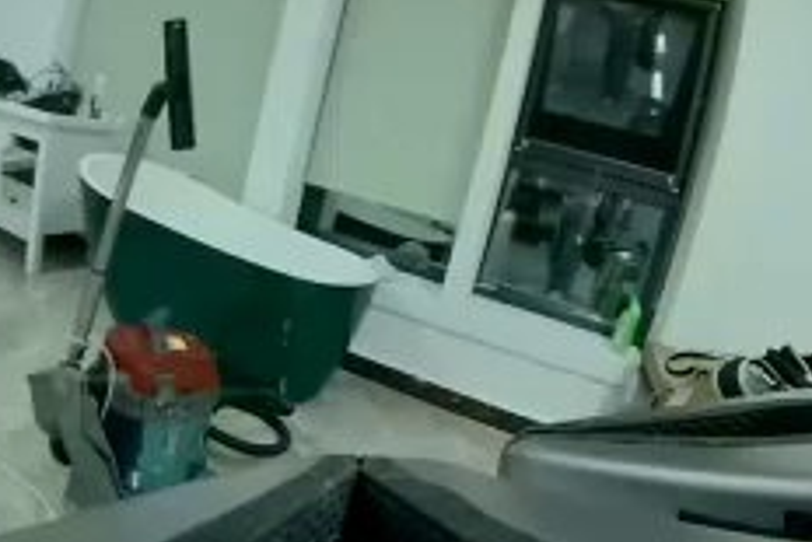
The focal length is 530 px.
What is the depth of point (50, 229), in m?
2.356
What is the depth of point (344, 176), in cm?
238.7
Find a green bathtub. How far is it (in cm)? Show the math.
Location: (278, 302)
Edges: (119, 241), (344, 346)
Size in the image = sqrt((344 - 119)^2 + (346 - 241)^2) = 248 px
Physical size: about 86.3 cm
Depth = focal length * physical size / size in the image = 530 * 86.3 / 248 = 184.4 cm
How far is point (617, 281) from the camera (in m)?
2.048
